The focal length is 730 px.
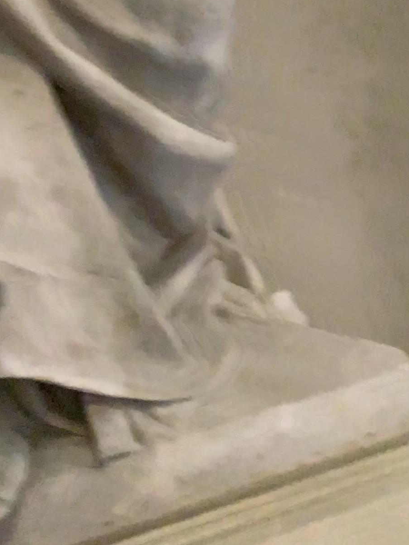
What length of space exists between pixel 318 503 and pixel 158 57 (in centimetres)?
89

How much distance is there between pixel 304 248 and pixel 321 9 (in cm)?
78

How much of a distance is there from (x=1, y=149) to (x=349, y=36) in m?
1.56

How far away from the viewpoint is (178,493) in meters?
1.42

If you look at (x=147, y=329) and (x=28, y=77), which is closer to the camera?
(x=28, y=77)

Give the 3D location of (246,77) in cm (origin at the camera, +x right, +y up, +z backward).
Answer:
(14, 65, -239)

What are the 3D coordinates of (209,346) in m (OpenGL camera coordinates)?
(0.01, -0.17, -1.64)

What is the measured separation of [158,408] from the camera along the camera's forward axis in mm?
1429

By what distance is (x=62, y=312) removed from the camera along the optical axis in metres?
1.22

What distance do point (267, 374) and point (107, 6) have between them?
81 cm

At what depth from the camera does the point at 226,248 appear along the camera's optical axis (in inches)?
82.0

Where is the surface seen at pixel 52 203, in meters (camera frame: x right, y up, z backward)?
(-0.24, 0.11, -1.17)

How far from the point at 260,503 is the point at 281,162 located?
51.3 inches

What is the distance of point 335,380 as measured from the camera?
1551 mm

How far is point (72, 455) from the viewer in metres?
1.36

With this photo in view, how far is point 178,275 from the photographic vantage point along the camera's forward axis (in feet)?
5.60

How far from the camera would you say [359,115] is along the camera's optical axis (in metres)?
2.35

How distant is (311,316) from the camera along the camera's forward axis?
2.45m

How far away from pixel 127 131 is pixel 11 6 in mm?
292
